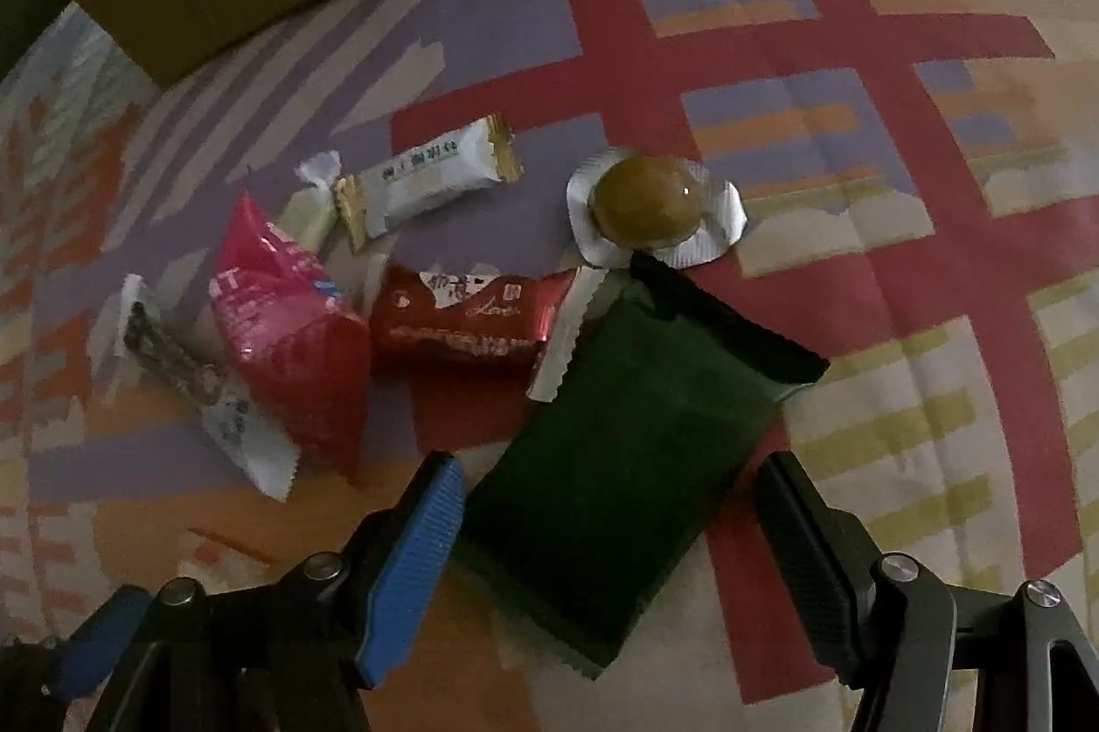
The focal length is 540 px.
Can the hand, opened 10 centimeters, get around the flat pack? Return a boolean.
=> True
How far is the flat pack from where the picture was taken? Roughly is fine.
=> 12 centimeters, roughly.
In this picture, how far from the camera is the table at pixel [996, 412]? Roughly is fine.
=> It's about 12 centimeters away.
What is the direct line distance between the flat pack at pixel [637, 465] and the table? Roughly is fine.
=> I get 10 centimeters.
